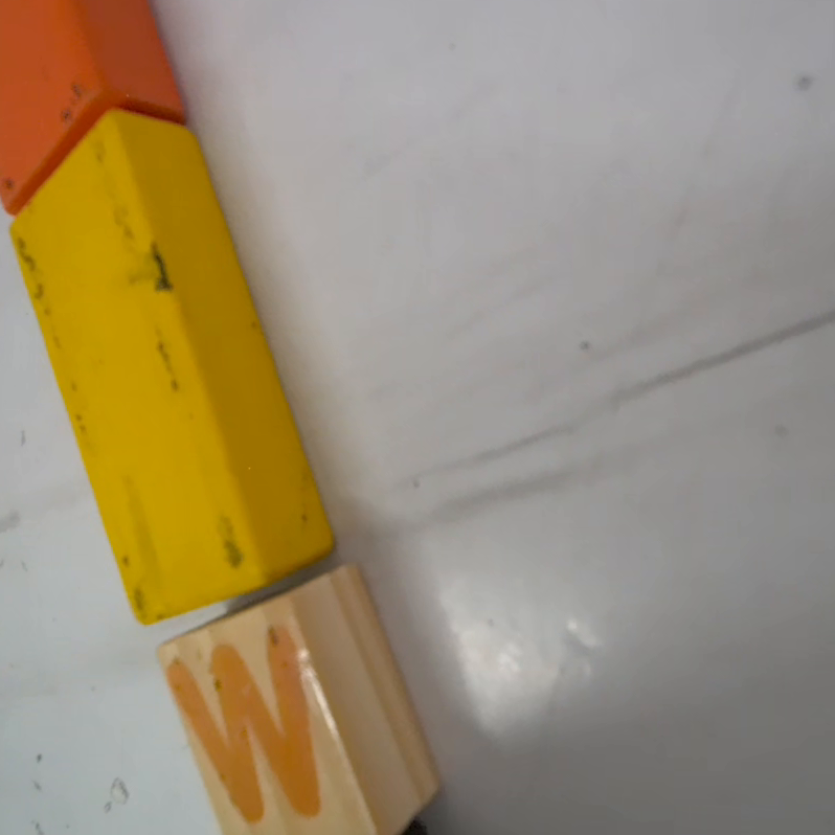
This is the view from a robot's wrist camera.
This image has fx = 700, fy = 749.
Guess the length of the yellow block seen at <200, 475>.
A: 10.3 cm B: 2.9 cm C: 5.5 cm D: 1.6 cm
C
Let me know the depth of the yellow block seen at <200, 475>.
A: 5.7 cm B: 3.9 cm C: 2.6 cm D: 8.3 cm
D
